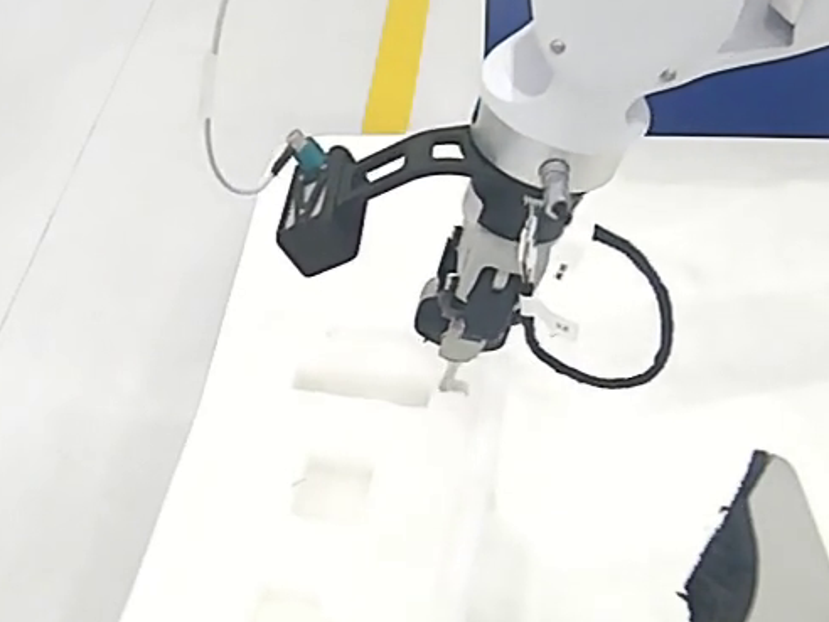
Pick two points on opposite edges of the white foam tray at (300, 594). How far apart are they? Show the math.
Actual span ~ 20.0 cm
Opposite edges: (193, 429), (488, 496)
Span in the image = sqrt((488 - 193)**2 + (496 - 429)**2) = 303 px
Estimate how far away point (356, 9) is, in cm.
192.4
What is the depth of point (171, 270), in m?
1.524
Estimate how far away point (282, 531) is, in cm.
50.4
